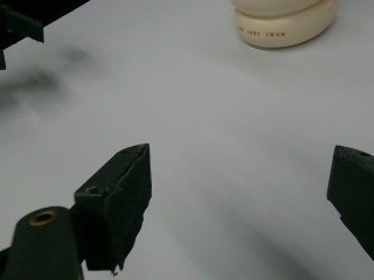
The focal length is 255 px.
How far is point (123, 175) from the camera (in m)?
0.07
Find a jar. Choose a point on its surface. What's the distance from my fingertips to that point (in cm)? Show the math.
Where the fingertips would meet: pixel (234, 159), depth: about 11.2 cm
Jar: pixel (285, 23), depth: about 21.7 cm
Forward = object depth - fingertip depth = 21.7 - 11.2 = 10.5 cm
Right of the fingertips: about 5.3 cm
Down from the fingertips: about -10.9 cm
Distance = sqrt(forward^2 + right^2 + down^2) = sqrt(10.5^2 + 5.3^2 + (-10.9)^2) = 16.0 cm
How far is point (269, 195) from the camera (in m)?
0.15
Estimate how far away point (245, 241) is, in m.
0.14
